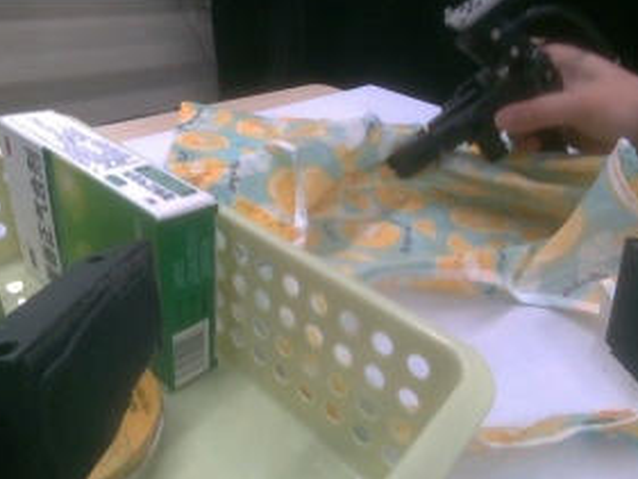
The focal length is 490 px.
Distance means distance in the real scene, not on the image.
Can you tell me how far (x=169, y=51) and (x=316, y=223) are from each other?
4.971 ft

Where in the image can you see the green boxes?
(98, 221)

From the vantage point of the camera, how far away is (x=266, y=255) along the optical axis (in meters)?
0.202

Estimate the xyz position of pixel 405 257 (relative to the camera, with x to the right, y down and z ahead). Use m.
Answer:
(0.057, 0.012, 0.325)

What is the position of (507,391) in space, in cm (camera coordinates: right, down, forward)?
(9.6, 7.7, 24.8)

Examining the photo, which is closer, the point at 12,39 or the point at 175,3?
the point at 12,39

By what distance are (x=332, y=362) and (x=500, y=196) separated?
0.789 ft

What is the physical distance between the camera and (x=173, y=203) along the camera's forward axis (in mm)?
195

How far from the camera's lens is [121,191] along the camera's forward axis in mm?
199

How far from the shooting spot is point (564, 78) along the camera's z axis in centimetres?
33.2

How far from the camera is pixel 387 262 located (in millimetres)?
318

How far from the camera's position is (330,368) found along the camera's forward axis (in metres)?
0.197

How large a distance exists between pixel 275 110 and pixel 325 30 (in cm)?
102.0

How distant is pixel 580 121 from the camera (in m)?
0.329

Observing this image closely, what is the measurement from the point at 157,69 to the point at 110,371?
174.3 centimetres

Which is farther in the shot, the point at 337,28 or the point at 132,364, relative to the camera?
the point at 337,28

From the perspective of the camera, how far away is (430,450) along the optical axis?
0.122 meters

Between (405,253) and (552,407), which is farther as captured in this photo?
(405,253)
